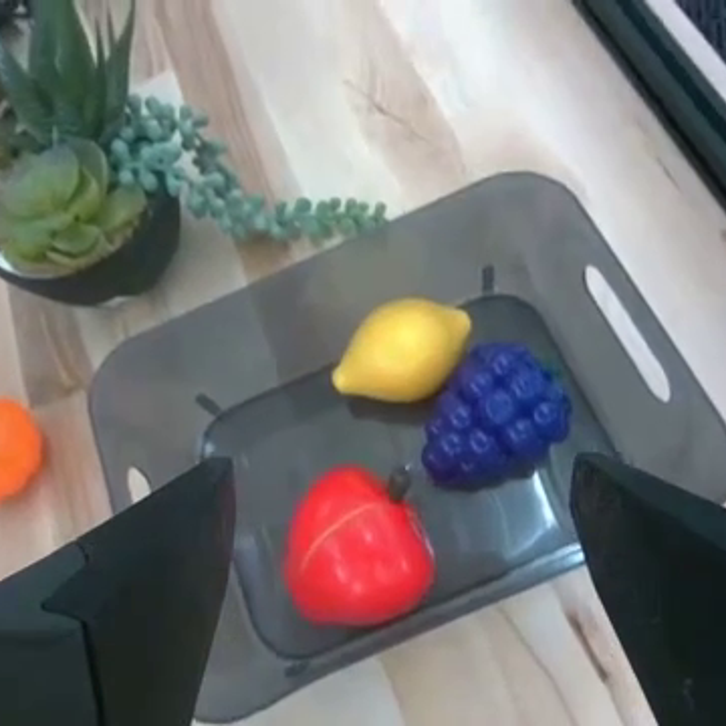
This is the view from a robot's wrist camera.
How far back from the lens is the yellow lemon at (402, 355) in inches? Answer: 10.6 in or so.
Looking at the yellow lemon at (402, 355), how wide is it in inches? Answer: Close to 1.6 in.
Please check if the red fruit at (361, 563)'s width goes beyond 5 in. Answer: nope
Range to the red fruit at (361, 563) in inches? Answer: Somewhere near 9.2 in.
